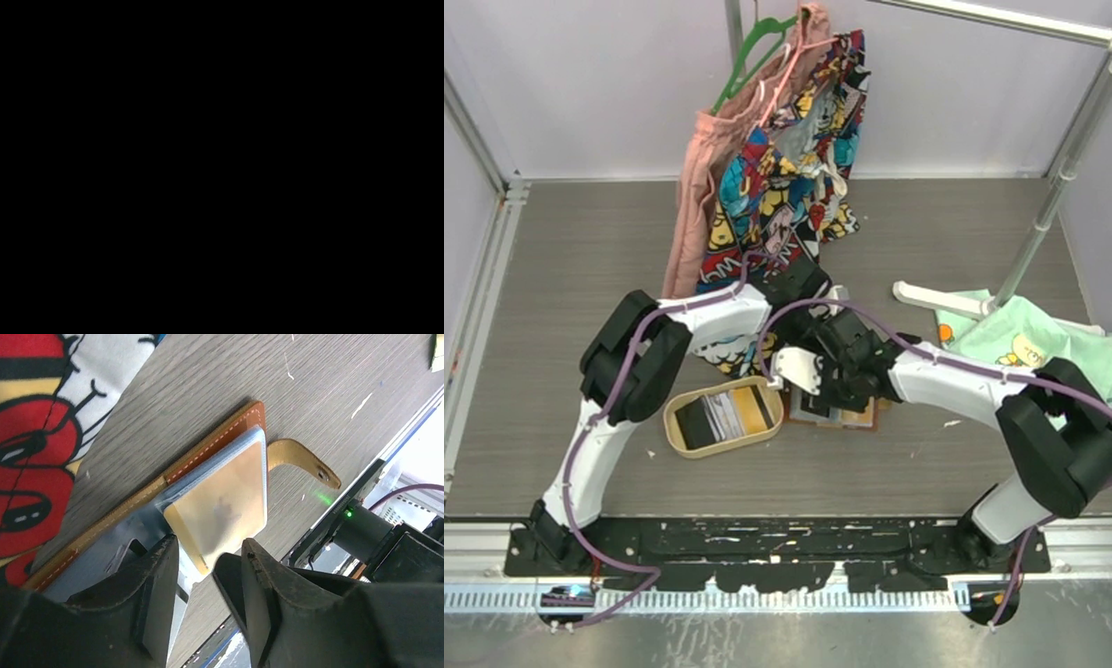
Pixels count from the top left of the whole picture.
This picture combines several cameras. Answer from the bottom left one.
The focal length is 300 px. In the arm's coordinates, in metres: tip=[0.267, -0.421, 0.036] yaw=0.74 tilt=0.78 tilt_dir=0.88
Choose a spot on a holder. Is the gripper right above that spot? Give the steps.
Holder: pixel (210, 449)
Going straight down, the gripper lands at: (203, 535)
Gap right in the picture ≈ 0.010 m
Gap up in the picture ≈ 0.045 m
Picture right, in the arm's axes = (cos(yaw), sin(yaw)) = (cos(0.74), sin(0.74)) = (0.738, 0.674)
Picture up, in the arm's axes = (-sin(yaw), cos(yaw)) = (-0.674, 0.738)
Move = gap right × picture right + gap up × picture up = 0.010 × (0.738, 0.674) + 0.045 × (-0.674, 0.738) = (-0.023, 0.040) m
Target = tip + move = (0.267, -0.421) + (-0.023, 0.040) = (0.244, -0.381) m
Distance to move = √((-0.023)² + 0.040²) = 0.046 m
Lined up (within 0.02 m)? 0.046 ≥ 0.02, so no
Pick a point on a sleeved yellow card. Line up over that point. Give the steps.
Sleeved yellow card: pixel (220, 509)
Going straight down, the gripper lands at: (203, 535)
Gap right in the picture ≈ 0.012 m
Gap up in the picture ≈ 0.011 m
Picture right, in the arm's axes = (cos(yaw), sin(yaw)) = (cos(0.74), sin(0.74)) = (0.738, 0.674)
Picture up, in the arm's axes = (-sin(yaw), cos(yaw)) = (-0.674, 0.738)
Move = gap right × picture right + gap up × picture up = 0.012 × (0.738, 0.674) + 0.011 × (-0.674, 0.738) = (0.001, 0.016) m
Target = tip + move = (0.267, -0.421) + (0.001, 0.016) = (0.268, -0.405) m
Distance to move = √(0.001² + 0.016²) = 0.016 m
Already lined up (within 0.02 m)? 0.016 < 0.02, so yes
